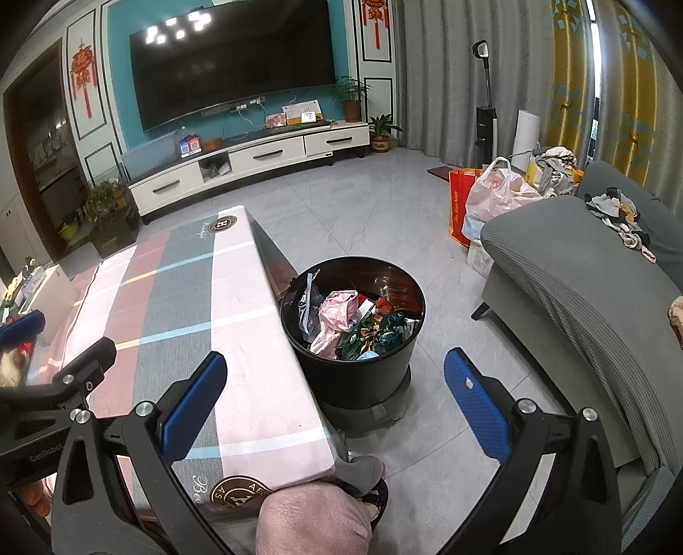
Input: At what distance from the camera does point (410, 80) appear?
Output: ~1.97 meters.
Input: What distance separates point (237, 356) from the camera?
Output: ~0.35 meters.
Input: Looking at this photo, is point (348, 164) farther from the camera than point (502, 133)?
Output: Yes.
Input: What distance is point (436, 85) from the camera at?
Output: ~1.77 meters.
Input: How far away from the viewer does point (286, 187) sit?
Output: ~1.86 meters.
